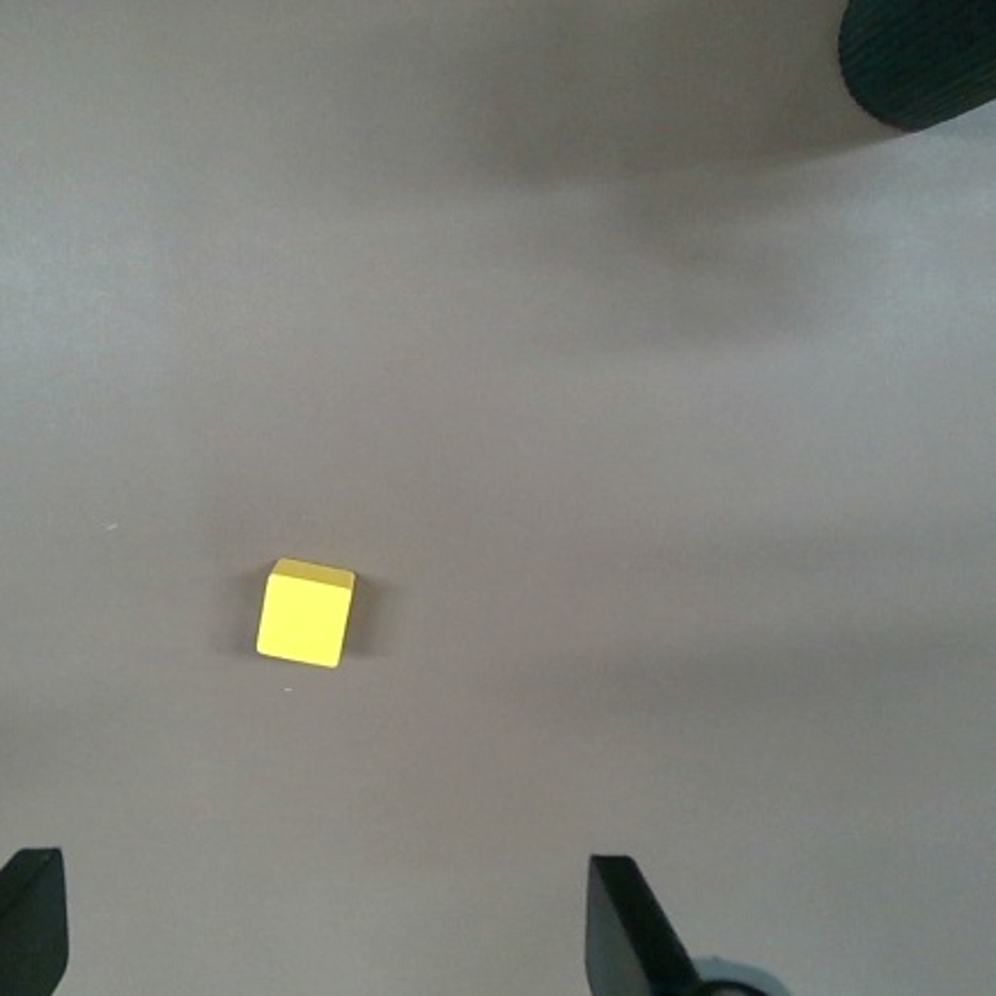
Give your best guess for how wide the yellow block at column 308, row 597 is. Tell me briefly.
In reality, the yellow block at column 308, row 597 is 4.7 cm wide.
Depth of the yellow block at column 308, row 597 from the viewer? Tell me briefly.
The camera sees the yellow block at column 308, row 597 at a depth of 52.2 cm.
